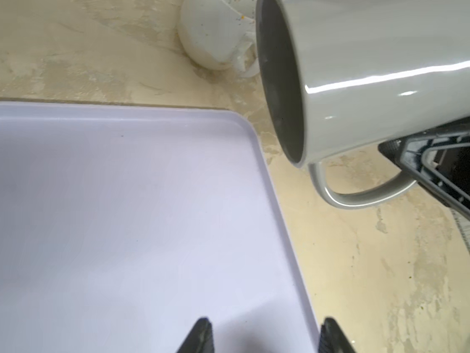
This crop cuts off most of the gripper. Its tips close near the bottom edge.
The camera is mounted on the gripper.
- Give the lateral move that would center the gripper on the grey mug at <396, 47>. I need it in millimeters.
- That's 51 millimeters right.
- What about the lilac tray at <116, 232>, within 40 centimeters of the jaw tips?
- yes
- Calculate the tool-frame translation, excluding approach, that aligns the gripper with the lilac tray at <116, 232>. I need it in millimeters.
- It's 126 millimeters left and 61 millimeters down.
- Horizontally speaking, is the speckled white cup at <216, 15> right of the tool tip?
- no
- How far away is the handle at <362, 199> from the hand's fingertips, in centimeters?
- It's 10 centimeters.
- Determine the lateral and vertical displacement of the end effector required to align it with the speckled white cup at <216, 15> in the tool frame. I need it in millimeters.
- You'd move 51 millimeters left and 92 millimeters up.
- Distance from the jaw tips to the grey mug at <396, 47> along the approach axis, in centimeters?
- Roughly 6 centimeters ahead of the tips.
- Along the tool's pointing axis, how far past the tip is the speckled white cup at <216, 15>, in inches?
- Approx. 11 inches.
